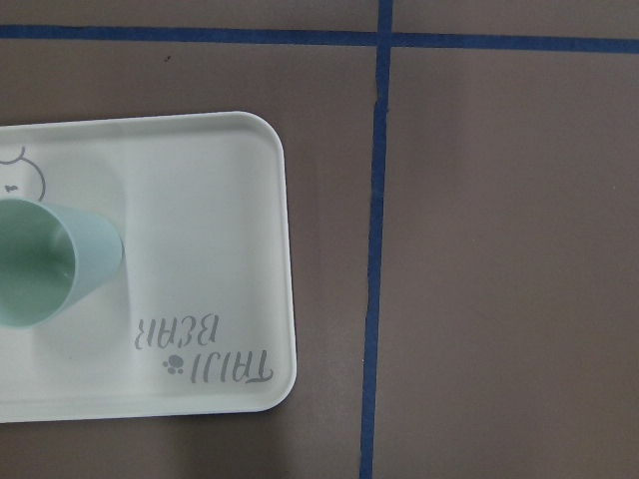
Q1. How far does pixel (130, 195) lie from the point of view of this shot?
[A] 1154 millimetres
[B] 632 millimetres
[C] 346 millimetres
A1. C

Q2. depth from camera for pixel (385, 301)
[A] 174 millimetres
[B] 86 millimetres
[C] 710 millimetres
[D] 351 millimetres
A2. D

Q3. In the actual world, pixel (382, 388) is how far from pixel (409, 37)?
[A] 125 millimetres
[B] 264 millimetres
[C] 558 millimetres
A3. B

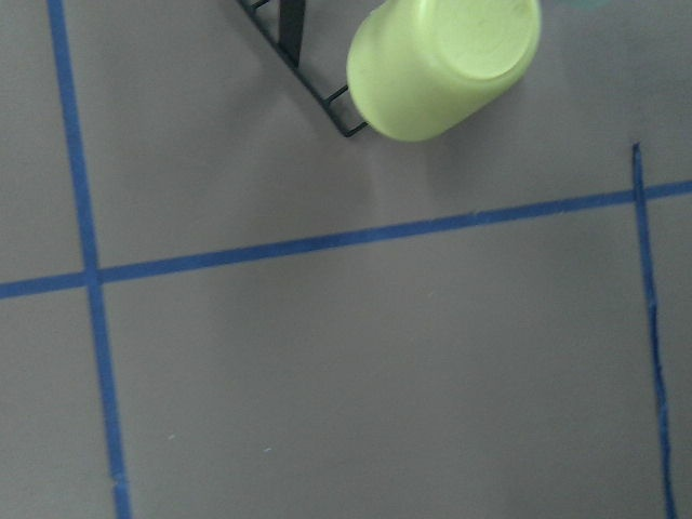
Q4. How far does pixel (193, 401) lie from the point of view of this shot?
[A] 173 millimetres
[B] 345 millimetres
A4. B

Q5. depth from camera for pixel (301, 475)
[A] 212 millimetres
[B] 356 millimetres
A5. B

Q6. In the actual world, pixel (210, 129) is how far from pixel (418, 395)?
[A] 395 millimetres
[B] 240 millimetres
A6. B

